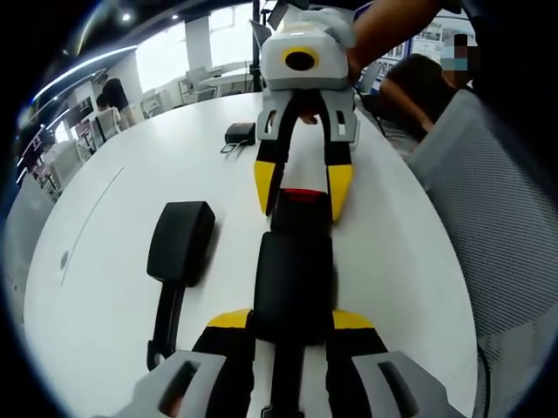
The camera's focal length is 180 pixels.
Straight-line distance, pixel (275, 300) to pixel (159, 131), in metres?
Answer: 0.523 m
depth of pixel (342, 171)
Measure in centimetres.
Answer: 14.8 cm
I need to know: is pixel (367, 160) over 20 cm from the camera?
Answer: Yes
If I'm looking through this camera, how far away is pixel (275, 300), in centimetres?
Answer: 9.8 cm
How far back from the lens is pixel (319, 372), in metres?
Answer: 0.092 m
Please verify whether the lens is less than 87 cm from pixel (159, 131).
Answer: Yes
